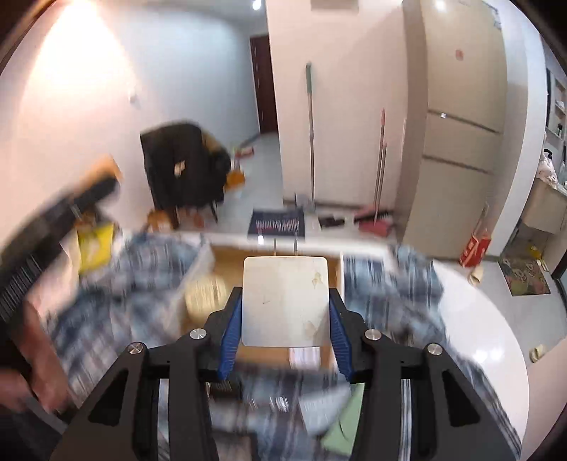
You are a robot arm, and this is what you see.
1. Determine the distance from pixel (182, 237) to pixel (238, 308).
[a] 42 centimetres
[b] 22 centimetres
[a]
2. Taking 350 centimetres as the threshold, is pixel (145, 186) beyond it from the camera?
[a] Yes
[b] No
[b]
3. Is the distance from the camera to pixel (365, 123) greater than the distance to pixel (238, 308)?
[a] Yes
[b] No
[a]
